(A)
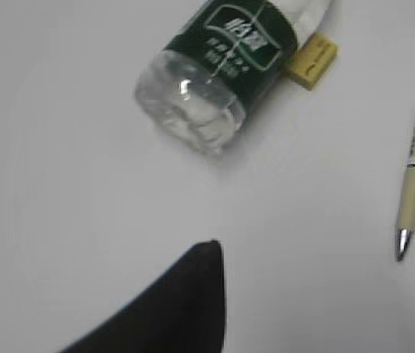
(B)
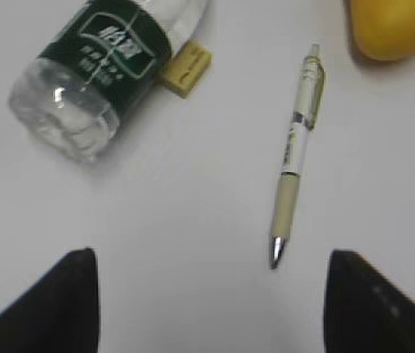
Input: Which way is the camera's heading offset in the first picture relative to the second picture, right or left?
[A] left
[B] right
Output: [A]
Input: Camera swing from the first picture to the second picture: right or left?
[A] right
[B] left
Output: [A]
